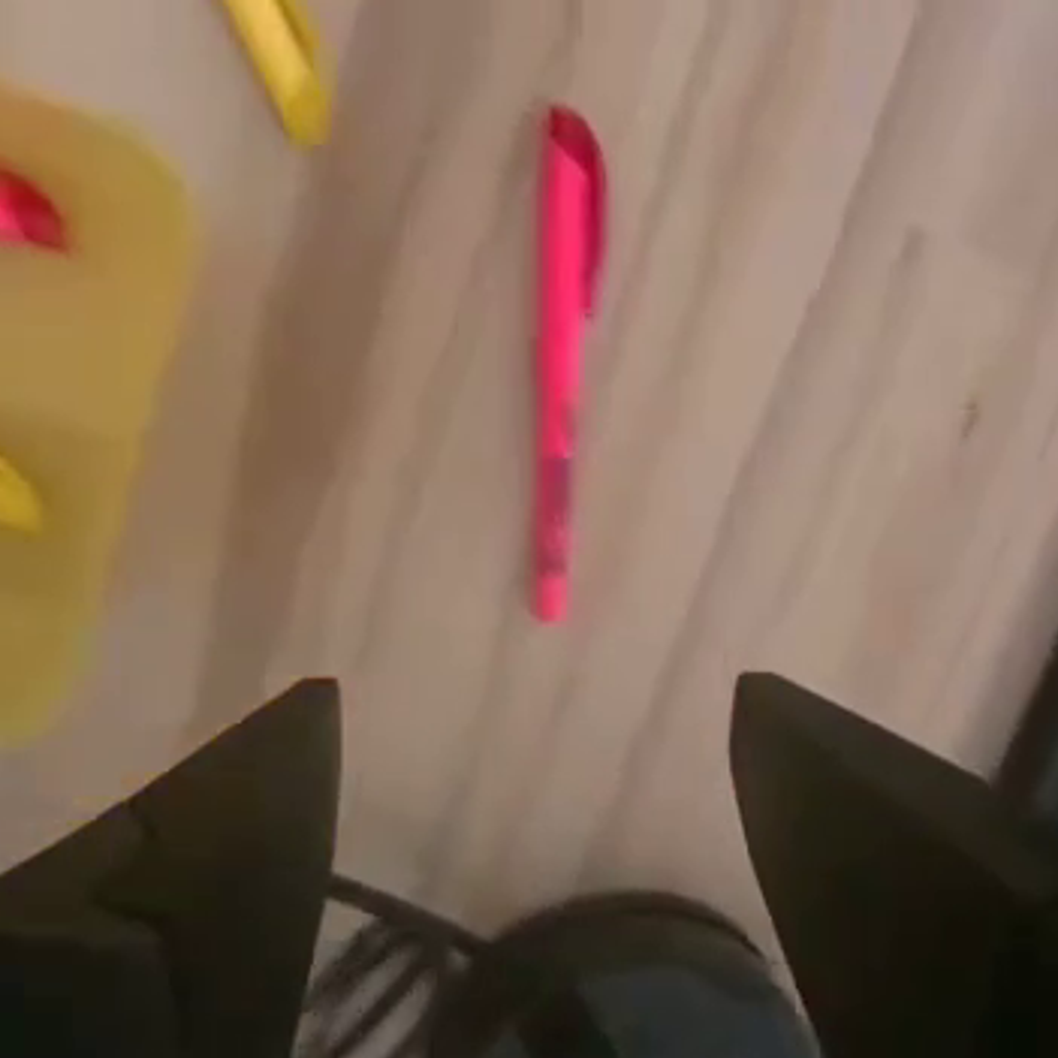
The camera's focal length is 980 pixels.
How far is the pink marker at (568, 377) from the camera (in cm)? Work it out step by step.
Physical size ≈ 13.6 cm
Edges: (562, 616), (575, 113)
Size in pixels = √((575 − 562)² + (616 − 113)²) = 503 px
Depth = focal length × physical size ÷ size in pixels = 980 × 13.6 ÷ 503 = 26.5 cm
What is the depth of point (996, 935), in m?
0.06
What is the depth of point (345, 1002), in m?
0.30
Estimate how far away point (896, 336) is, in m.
0.29
